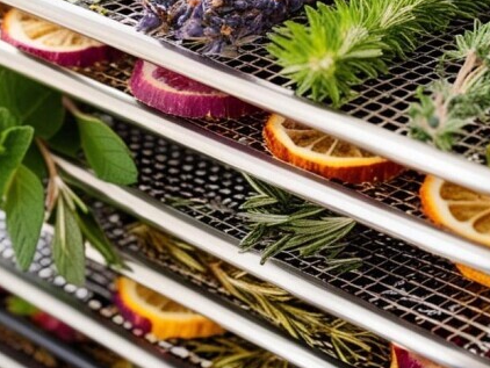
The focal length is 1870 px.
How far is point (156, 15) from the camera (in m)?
0.696
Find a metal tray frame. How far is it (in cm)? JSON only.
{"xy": [289, 101], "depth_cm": 64.6}
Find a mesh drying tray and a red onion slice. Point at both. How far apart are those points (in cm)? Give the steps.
Mesh drying tray: pixel (374, 99), depth: about 67.2 cm
Red onion slice: pixel (182, 94), depth: about 69.3 cm
Offset in the image plane: about 7.1 cm
Depth offset = 69.3 - 67.2 = 2.1 cm
Straight-line distance = sqrt(offset in the image plane^2 + depth offset^2) = sqrt(7.1^2 + 2.1^2) = 7.4 cm
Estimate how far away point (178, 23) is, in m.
0.696
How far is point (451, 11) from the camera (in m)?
0.715
